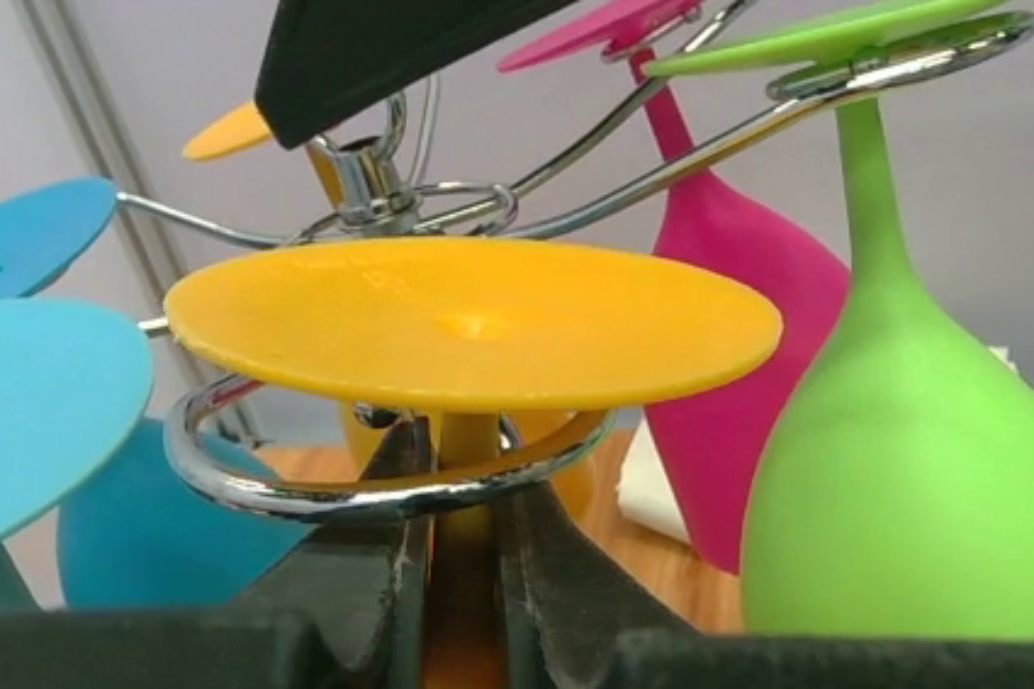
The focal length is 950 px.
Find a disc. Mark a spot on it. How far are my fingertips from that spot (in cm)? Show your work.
Where the fingertips would meet: pixel (470, 458), depth ~ 14.9 cm
Disc: pixel (436, 325), depth ~ 12.1 cm
Forward = object depth - fingertip depth = 12.1 - 14.9 = -2.8 cm
Right of the fingertips ~ -0.4 cm
Down from the fingertips ~ -2.0 cm
Total distance = sqrt(forward**2 + right**2 + down**2) = sqrt((-2.8)**2 + (-0.4)**2 + (-2.0)**2) = 3.5 cm
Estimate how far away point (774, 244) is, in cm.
26.1
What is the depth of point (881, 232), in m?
0.18
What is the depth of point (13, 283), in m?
0.22
